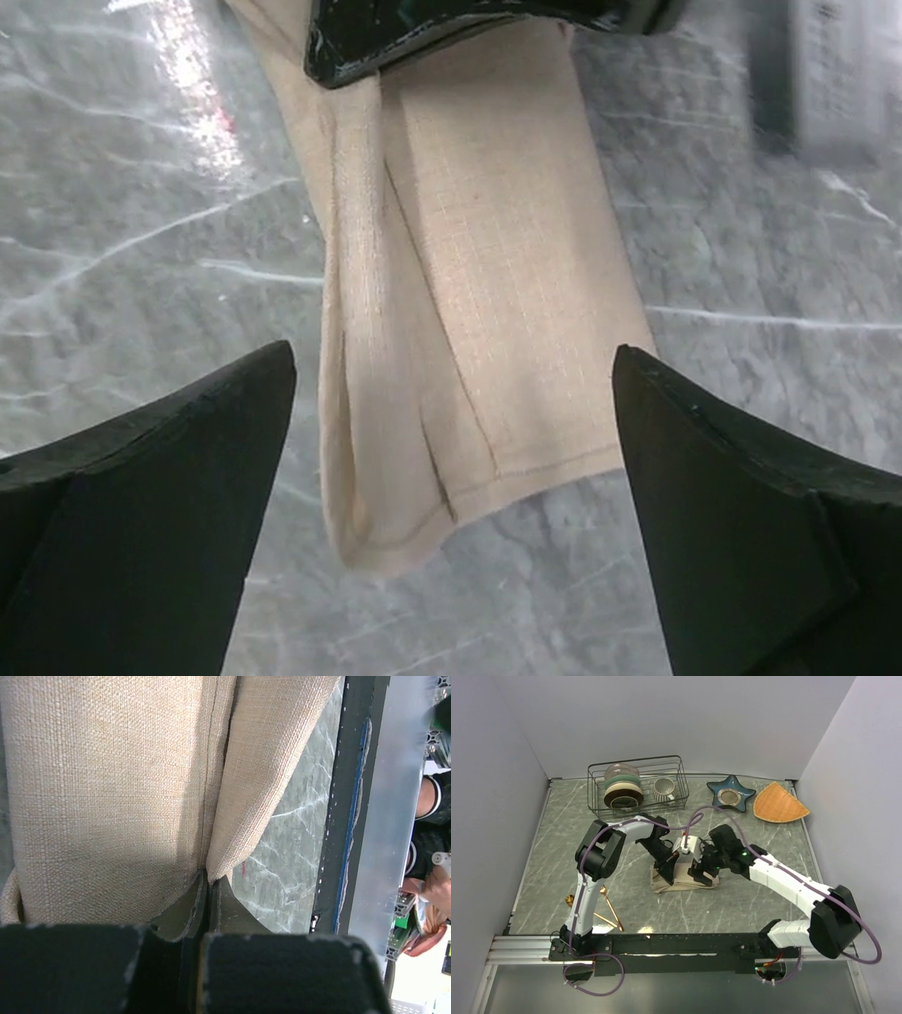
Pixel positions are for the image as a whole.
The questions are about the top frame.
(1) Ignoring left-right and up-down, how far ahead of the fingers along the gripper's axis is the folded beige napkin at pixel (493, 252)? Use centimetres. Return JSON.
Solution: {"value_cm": 8.6}
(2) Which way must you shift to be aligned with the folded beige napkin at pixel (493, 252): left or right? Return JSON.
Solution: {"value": "right"}
